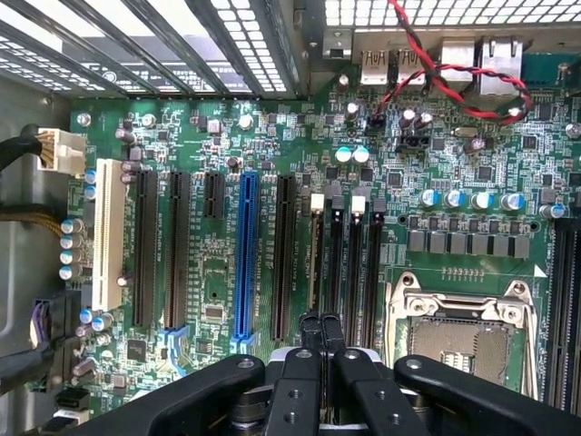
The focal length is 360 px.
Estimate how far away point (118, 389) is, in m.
0.215
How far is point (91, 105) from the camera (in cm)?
21.2
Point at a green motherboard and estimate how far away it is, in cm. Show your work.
Location: (487, 254)
Endpoints: (124, 251), (551, 226)
Span in the image = sqrt((551 - 124)^2 + (251 - 226)^2) = 428 px
True span: about 23.6 cm
Distance = focal length * true span / span in the image = 360 * 23.6 / 428 = 19.9 cm
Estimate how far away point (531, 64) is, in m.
0.172
